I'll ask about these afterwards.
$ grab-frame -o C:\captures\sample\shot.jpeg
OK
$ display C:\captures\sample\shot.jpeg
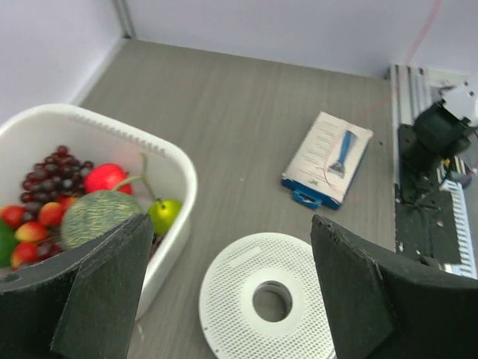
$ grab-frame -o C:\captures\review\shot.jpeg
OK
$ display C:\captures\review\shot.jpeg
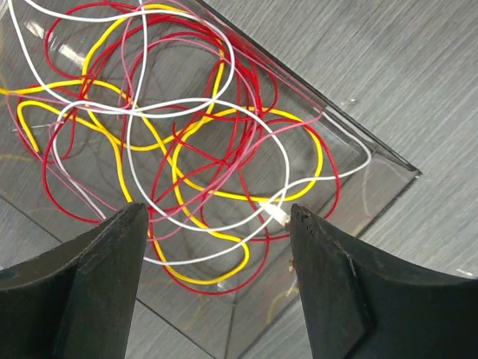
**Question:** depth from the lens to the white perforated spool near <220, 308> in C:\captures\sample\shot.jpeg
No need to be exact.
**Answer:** Roughly 0.41 m.

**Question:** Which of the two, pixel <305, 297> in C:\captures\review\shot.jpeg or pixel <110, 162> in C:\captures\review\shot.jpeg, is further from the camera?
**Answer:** Pixel <110, 162> in C:\captures\review\shot.jpeg, I'd say.

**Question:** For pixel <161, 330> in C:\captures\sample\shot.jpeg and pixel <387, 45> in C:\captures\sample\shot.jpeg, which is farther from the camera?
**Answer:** The more distant is pixel <387, 45> in C:\captures\sample\shot.jpeg.

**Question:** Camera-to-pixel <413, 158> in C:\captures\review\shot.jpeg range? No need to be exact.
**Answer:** Close to 0.23 m.

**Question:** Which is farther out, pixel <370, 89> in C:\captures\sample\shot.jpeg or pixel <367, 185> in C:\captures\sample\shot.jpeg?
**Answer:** Pixel <370, 89> in C:\captures\sample\shot.jpeg is further.

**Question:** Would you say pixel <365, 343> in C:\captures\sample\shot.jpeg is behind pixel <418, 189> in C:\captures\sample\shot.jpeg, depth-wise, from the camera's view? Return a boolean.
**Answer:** false

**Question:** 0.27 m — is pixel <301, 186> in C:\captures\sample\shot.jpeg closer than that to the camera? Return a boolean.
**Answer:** false

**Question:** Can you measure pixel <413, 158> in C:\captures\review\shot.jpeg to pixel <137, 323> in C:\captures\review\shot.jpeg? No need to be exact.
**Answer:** Somewhere around 0.25 m.

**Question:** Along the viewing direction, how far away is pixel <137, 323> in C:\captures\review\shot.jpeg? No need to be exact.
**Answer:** 0.28 m or so.

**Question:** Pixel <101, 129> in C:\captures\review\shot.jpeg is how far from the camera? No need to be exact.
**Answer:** The camera is 0.24 m from pixel <101, 129> in C:\captures\review\shot.jpeg.

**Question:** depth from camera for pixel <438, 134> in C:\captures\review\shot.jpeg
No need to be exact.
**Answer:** It's about 0.22 m away.

